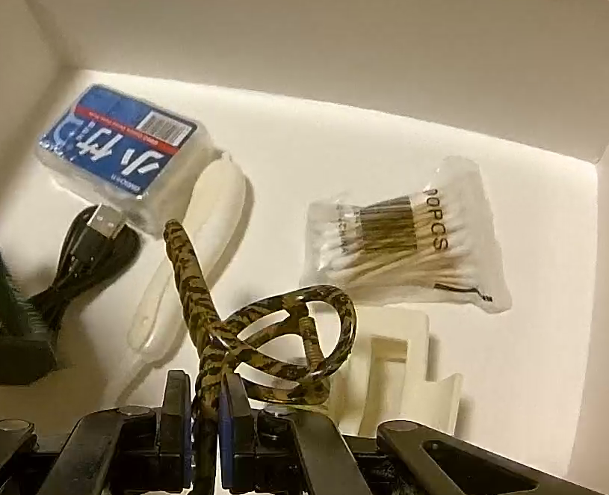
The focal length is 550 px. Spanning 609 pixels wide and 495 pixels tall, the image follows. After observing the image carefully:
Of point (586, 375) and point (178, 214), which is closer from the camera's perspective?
point (586, 375)

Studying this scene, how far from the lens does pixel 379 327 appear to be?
0.22 metres

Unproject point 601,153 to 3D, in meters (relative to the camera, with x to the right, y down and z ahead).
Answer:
(0.160, -0.049, 0.267)

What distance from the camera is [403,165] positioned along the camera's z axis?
0.28m

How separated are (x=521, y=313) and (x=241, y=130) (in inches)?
6.75

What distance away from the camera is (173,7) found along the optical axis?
26.7cm

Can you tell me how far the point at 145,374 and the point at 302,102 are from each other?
167mm

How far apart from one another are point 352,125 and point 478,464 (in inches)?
9.33

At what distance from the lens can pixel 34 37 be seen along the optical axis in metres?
0.30

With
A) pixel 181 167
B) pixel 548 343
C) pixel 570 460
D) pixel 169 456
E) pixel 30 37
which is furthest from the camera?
pixel 30 37

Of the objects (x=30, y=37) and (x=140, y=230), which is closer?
(x=140, y=230)

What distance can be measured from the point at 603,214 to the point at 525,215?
0.04m

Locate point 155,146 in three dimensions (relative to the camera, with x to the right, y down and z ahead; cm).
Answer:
(-7.0, -4.8, 25.8)

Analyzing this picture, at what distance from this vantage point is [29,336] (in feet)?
0.58

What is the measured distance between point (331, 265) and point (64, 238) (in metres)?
0.14

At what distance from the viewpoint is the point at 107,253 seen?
9.86 inches

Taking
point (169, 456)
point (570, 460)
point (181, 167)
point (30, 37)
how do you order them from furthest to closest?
point (30, 37)
point (181, 167)
point (570, 460)
point (169, 456)

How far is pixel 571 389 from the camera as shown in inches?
8.78

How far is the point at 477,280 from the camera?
9.33 inches

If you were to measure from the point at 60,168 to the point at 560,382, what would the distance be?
0.864ft

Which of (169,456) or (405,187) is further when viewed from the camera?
(405,187)

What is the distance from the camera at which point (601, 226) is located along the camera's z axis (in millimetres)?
253

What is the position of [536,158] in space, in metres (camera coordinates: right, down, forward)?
(0.125, -0.047, 0.279)
